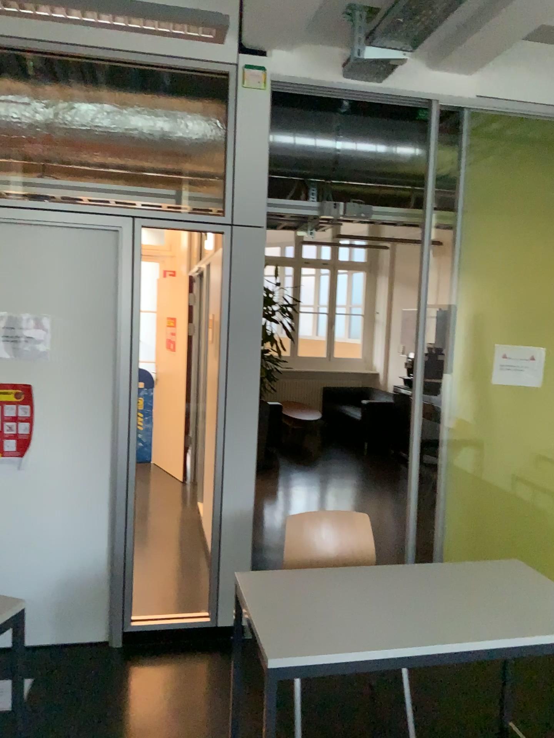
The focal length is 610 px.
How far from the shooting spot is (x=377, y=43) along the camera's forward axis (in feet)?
9.02

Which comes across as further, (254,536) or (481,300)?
(254,536)

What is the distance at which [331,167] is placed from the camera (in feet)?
11.8

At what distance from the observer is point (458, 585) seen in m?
2.27

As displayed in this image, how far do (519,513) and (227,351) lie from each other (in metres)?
1.98

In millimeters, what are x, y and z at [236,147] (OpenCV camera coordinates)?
(-194, -1058, 3035)

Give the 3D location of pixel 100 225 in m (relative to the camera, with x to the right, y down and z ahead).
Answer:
(-0.84, -0.65, 2.95)

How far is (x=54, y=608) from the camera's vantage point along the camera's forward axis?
308 centimetres

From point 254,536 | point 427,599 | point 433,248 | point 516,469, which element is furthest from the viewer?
point 254,536

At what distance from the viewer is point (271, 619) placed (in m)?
1.95

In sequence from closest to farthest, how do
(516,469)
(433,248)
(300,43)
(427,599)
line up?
(427,599) → (300,43) → (433,248) → (516,469)

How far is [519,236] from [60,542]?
116 inches

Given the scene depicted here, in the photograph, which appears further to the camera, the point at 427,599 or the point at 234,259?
the point at 234,259

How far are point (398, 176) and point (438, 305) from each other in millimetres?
858

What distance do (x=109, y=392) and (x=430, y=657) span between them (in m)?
1.91

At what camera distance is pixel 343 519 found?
9.14ft

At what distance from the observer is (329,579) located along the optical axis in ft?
7.34

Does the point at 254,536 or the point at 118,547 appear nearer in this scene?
the point at 118,547

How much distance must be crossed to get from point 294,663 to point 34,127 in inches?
110

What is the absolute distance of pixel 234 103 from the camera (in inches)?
118

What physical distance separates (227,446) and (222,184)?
1.39 metres

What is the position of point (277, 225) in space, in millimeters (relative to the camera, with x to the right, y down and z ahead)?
(8, -970, 4375)

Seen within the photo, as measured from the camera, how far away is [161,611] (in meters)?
3.40
